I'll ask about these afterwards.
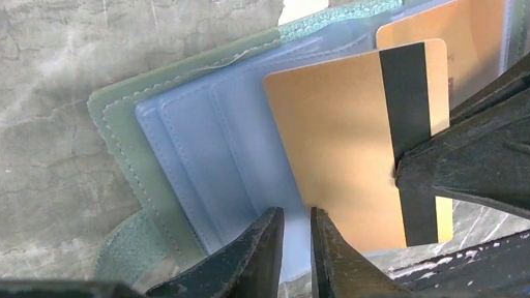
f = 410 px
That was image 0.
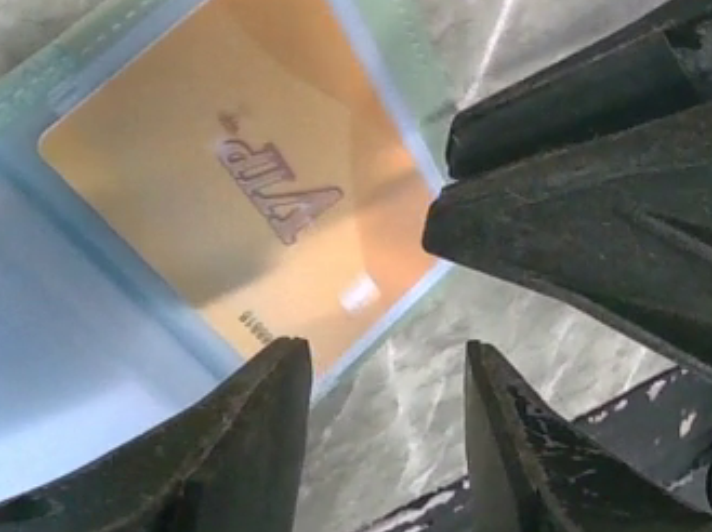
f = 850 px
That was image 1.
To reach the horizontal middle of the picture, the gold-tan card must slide right.
